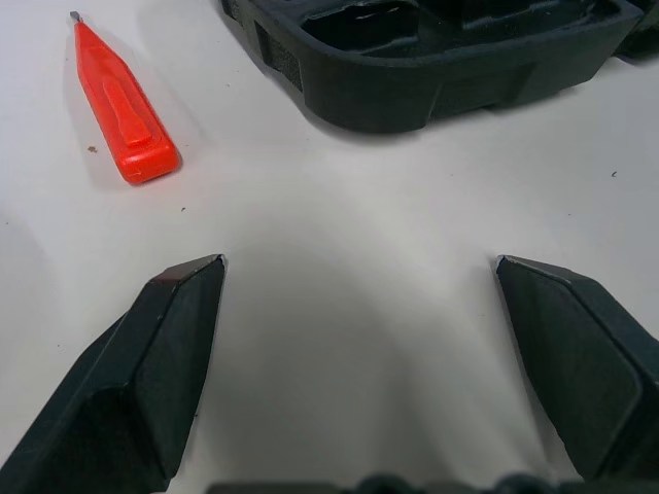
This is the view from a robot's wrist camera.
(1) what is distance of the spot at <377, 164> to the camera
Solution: 0.12 m.
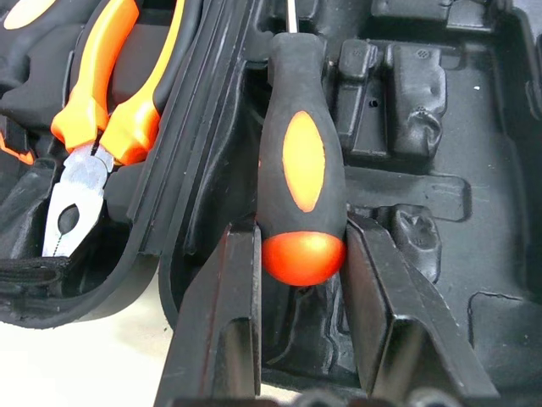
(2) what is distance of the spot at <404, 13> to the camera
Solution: 0.15 m.
